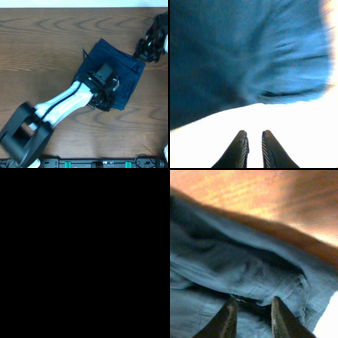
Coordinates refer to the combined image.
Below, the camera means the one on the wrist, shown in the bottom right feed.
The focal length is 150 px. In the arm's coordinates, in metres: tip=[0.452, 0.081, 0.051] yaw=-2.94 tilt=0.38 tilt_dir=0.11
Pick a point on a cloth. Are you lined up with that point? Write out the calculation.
Cloth: pixel (199, 263)
Spot straight below the gripper: (273, 273)
Error right in the image ≈ -0.075 m
Error up in the image ≈ 0.000 m
Image right, in the arm's axes = (cos(yaw), sin(yaw)) = (cos(-2.94), sin(-2.94)) = (-0.980, -0.200)
Image up, in the arm's axes = (-sin(yaw), cos(yaw)) = (0.200, -0.980)
Move = error right × image right + error up × image up = -0.075 × (-0.980, -0.200) + 0.000 × (0.200, -0.980) = (0.073, 0.015) m
New position = tip + move = (0.452, 0.081) + (0.073, 0.015) = (0.525, 0.096) m
Distance to move = √(0.073² + 0.015²) = 0.075 m
Lined up (within 0.02 m)? 0.075 ≥ 0.02, so no
